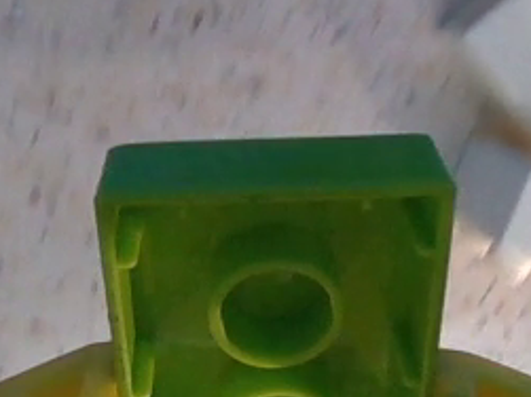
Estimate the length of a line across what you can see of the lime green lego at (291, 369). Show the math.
True size ~ 3.1 cm
Endpoints: (117, 369), (432, 369)
Size in the image = 432 - 117 = 315 px
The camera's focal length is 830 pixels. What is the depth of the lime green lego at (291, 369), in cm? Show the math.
Depth = focal length * true size / size in the image = 830 * 3.1 / 315 = 8.2 cm
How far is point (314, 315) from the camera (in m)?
0.08
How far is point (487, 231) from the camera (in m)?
0.17
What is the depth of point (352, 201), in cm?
7.9
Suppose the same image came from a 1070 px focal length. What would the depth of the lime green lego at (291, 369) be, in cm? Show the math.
Depth = focal length * true size / size in the image = 1070 * 3.1 / 315 = 10.5 cm
